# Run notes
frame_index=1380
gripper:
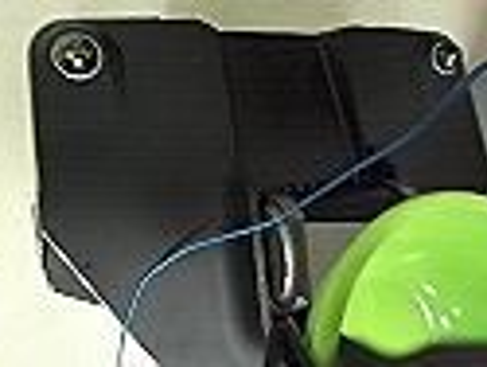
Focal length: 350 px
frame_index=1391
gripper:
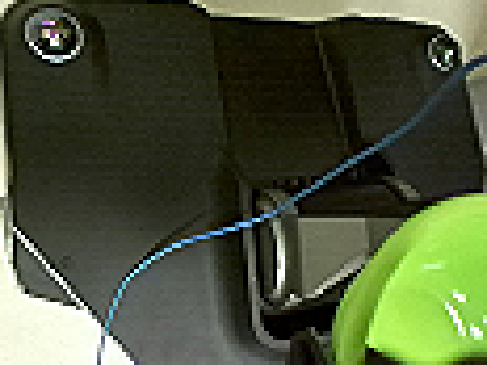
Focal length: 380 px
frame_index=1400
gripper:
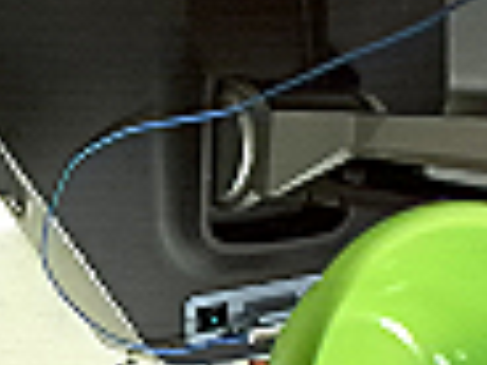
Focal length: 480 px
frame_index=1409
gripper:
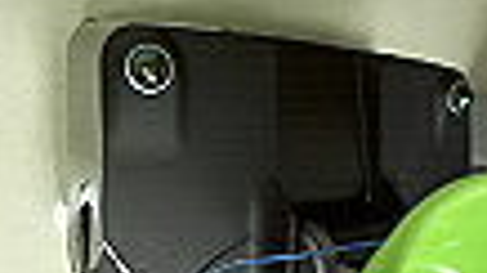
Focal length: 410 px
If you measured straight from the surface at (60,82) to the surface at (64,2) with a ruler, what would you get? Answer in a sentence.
My estimate is 0.134 meters.
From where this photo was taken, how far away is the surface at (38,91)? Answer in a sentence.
It's about 0.703 meters away.
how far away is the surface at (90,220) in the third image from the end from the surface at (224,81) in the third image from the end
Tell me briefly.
Roughly 0.239 meters in a straight line.
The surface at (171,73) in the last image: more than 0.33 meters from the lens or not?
yes
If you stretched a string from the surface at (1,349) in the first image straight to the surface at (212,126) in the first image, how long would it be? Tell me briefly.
About 0.560 meters, straight-line.
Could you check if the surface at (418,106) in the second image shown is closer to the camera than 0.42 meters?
no
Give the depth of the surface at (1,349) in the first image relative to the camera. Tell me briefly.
About 0.613 meters.
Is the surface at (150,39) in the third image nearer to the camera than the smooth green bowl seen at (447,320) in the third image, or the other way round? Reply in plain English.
the smooth green bowl seen at (447,320) in the third image
